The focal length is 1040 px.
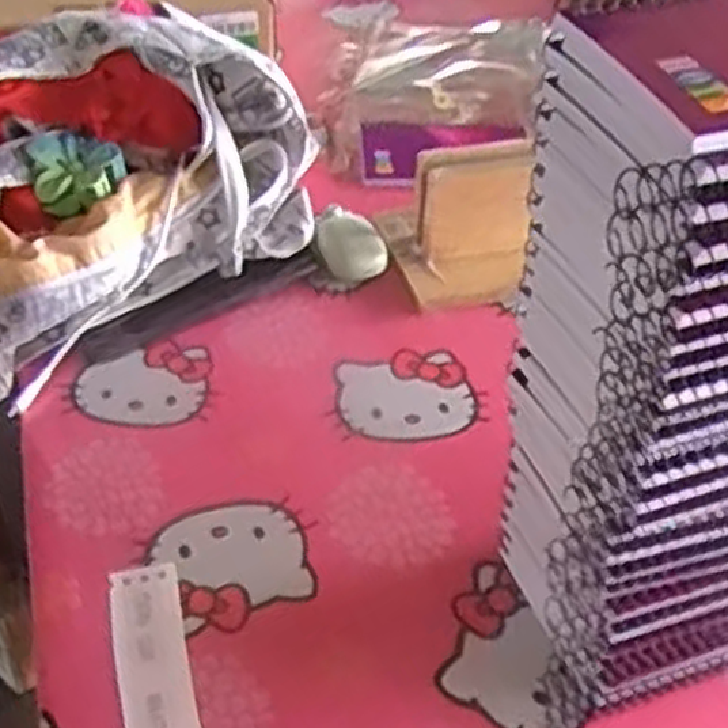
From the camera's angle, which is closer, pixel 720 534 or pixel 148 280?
pixel 720 534

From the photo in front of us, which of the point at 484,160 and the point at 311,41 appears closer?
the point at 484,160

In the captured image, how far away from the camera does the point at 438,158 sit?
2.116 feet

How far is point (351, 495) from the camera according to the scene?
0.544 m

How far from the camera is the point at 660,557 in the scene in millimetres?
408

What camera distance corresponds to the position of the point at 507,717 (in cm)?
45.4

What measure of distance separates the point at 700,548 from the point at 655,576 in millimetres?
20

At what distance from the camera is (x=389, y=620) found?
0.490m

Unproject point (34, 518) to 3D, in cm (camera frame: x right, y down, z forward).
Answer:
(-17.1, 8.0, 53.0)

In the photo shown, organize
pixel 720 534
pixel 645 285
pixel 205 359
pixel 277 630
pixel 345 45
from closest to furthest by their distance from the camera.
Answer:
pixel 645 285 → pixel 720 534 → pixel 277 630 → pixel 205 359 → pixel 345 45

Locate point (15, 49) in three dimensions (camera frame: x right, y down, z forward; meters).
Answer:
(-0.210, -0.190, 0.607)

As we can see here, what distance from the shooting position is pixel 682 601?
0.429 metres

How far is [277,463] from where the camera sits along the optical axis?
1.831ft

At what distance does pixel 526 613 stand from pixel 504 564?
0.026m

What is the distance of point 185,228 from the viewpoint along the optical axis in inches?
25.55

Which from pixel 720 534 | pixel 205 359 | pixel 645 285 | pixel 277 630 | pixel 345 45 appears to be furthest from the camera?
pixel 345 45

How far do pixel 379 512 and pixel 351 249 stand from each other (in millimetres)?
207

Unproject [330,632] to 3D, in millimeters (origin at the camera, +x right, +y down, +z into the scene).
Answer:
(-16, 124, 485)

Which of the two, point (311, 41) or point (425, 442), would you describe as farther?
point (311, 41)

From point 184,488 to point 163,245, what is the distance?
171 millimetres

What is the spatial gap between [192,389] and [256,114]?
186 mm

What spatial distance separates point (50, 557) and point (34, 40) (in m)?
0.321

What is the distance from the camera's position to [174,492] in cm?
54.4
